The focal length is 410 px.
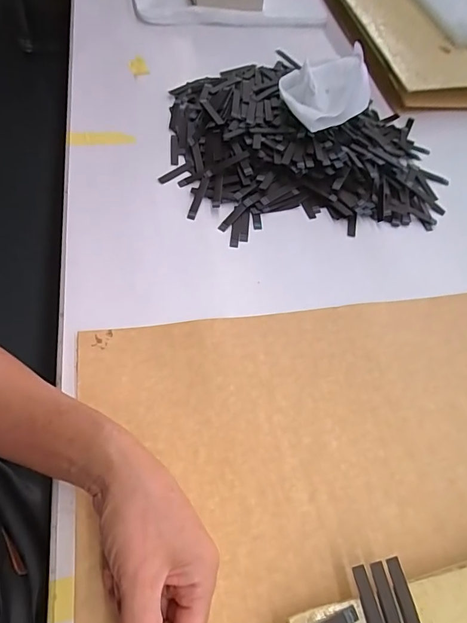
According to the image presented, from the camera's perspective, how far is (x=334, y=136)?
1.682 ft

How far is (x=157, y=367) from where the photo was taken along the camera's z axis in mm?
373

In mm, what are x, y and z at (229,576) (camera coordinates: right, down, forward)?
(-3, 190, 297)

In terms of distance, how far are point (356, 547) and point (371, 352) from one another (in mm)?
169

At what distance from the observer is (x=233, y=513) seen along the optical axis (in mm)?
319

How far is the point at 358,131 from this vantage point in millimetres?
536

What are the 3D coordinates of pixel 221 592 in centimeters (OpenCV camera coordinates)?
(-0.8, 19.7, 29.1)

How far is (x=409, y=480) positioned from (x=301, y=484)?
0.302 ft

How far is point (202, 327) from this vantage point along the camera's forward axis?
1.297 feet

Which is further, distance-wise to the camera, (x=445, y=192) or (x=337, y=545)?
(x=445, y=192)

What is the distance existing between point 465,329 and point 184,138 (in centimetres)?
39.5

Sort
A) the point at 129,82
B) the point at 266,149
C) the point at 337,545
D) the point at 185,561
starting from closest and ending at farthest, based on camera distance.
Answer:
the point at 185,561, the point at 337,545, the point at 266,149, the point at 129,82

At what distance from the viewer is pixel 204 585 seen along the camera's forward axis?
24.4 centimetres

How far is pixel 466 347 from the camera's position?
409 mm

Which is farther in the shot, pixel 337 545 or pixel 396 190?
pixel 396 190

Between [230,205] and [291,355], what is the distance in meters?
0.195

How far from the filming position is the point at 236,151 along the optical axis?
500 mm

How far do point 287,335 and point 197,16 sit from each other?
563mm

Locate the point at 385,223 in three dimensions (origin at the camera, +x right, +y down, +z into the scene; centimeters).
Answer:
(17.9, -10.3, 48.9)

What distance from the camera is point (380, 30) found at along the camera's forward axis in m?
0.652

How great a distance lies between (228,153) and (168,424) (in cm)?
32.7

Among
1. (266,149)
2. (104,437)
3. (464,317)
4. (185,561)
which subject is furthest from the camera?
(266,149)
